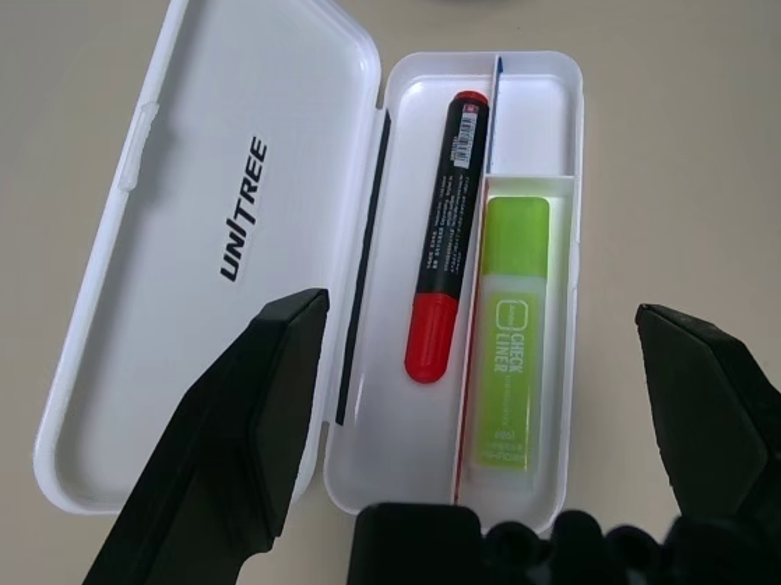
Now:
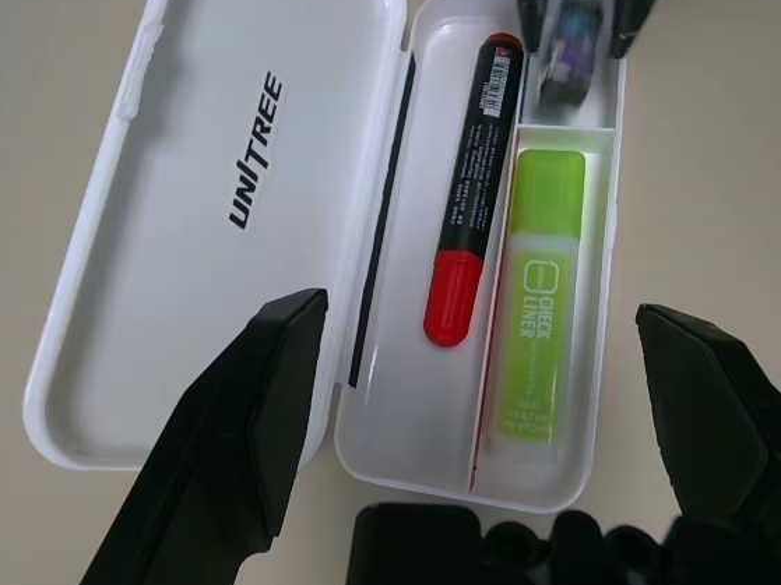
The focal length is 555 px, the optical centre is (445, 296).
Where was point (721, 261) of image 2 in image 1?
[677, 295]
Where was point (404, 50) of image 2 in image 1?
[379, 108]
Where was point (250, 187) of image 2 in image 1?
[239, 243]
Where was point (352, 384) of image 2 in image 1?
[339, 422]
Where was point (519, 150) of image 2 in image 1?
[488, 197]
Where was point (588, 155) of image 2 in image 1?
[552, 200]
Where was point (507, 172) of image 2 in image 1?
[478, 218]
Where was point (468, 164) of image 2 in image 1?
[441, 212]
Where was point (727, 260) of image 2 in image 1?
[682, 293]
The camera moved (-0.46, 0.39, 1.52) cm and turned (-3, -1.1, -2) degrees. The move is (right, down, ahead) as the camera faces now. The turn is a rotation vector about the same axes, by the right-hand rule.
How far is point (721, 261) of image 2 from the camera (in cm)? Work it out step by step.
In image 1: (677, 295)
Lens distortion: small
Without the rotation = (677, 295) rotated by (3, 1.1, 2) degrees = (690, 274)
Parallax in x = 690 - 721 = -31 px
Pixels from centre = 690 - 445 = 245 px
Depth = (focal length * move right - pixels from centre * move ahead) / parallax = (555 * (-0.46) - 245 * 1.52) / (-31) = (-255.3 - 372.4) / (-31) = -627.7 / (-31) = 20.2 cm
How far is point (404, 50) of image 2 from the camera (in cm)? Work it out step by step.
In image 1: (379, 108)
Lens distortion: small
Without the rotation = (379, 108) rotated by (3, 1.1, 2) degrees = (396, 73)
Parallax in y = 73 - 50 = 23 px
Pixels from centre = 73 - 296 = -223 px
Depth = (focal length * move down - pixels from centre * move ahead) / parallax = (555 * 0.39 - (-223) * 1.52) / 23 = (216.45 - (-338.96)) / 23 = 555.41 / 23 = 24.1 cm
